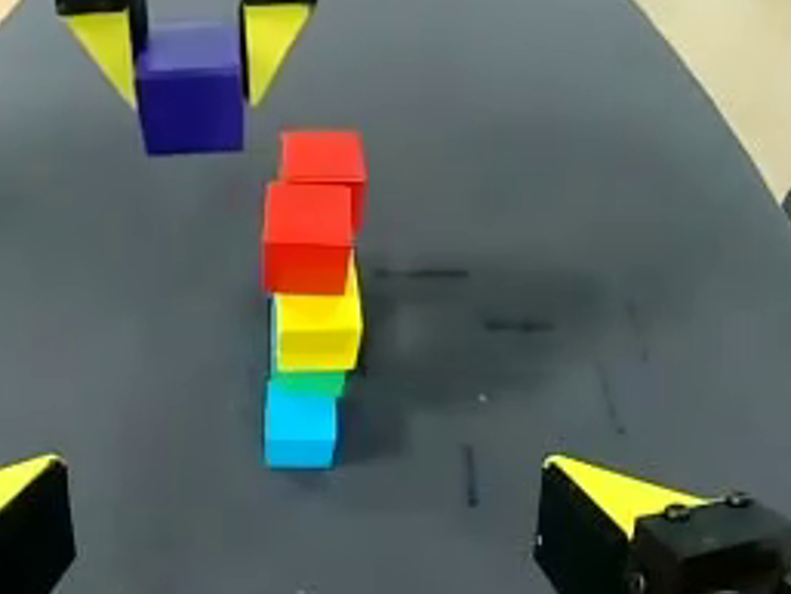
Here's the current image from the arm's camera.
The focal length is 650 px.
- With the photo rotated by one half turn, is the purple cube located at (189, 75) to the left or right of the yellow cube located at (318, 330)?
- Right
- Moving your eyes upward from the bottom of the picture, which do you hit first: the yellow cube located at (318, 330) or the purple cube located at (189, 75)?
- The yellow cube
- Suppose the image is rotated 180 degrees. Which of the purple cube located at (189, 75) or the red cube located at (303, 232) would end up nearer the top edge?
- The red cube
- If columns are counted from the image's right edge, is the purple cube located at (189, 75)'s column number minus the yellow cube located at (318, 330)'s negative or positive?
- Positive
